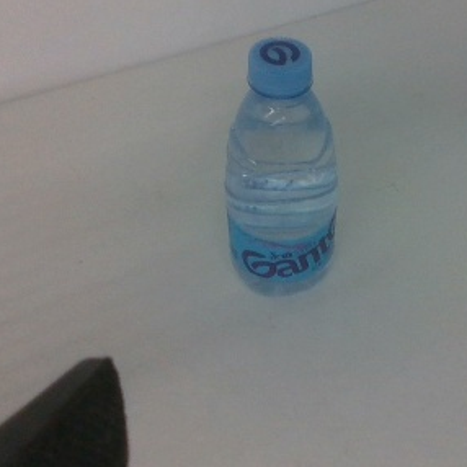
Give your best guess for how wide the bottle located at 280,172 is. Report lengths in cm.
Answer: 6.1 cm or so.
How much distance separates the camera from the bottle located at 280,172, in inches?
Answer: Roughly 15.3 in from the viewpoint.
